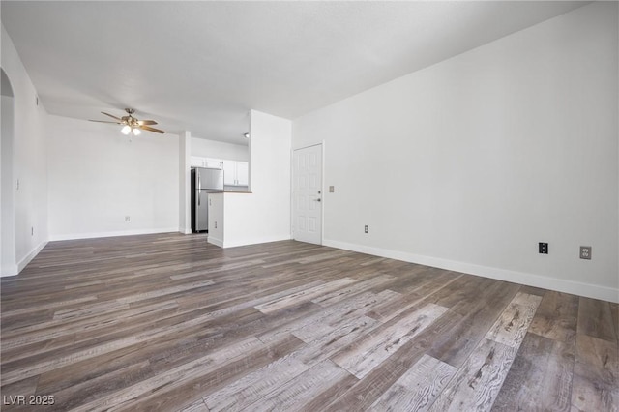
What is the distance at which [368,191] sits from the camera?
3.88m

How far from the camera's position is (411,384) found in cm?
114

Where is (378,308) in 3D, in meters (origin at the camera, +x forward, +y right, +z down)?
(1.95, 0.54, 0.79)

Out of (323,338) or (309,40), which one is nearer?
(323,338)

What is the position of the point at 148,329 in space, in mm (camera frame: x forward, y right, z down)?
(1612, -1035, 793)

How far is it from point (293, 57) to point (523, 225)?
3.09m

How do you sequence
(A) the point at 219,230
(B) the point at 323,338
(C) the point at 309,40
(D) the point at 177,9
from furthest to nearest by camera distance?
(A) the point at 219,230 > (C) the point at 309,40 > (D) the point at 177,9 > (B) the point at 323,338

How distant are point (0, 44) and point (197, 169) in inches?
156

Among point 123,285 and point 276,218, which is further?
point 276,218

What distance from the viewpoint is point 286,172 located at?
17.1ft

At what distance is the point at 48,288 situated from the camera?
2340 millimetres

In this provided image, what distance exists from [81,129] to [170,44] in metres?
4.23

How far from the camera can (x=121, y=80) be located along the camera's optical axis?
11.6 ft

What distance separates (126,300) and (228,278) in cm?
88

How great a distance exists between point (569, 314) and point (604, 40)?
7.54ft

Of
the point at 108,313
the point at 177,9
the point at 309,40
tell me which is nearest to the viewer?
the point at 108,313

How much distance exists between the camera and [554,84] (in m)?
2.34

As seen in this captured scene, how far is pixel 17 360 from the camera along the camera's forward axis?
1296mm

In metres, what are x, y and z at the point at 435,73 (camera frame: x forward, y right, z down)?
(3.12, 1.57, -1.65)

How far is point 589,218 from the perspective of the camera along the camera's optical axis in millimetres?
2189

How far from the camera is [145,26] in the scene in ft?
8.02

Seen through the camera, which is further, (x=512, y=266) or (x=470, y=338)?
(x=512, y=266)

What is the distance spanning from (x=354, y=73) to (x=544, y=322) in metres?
3.21
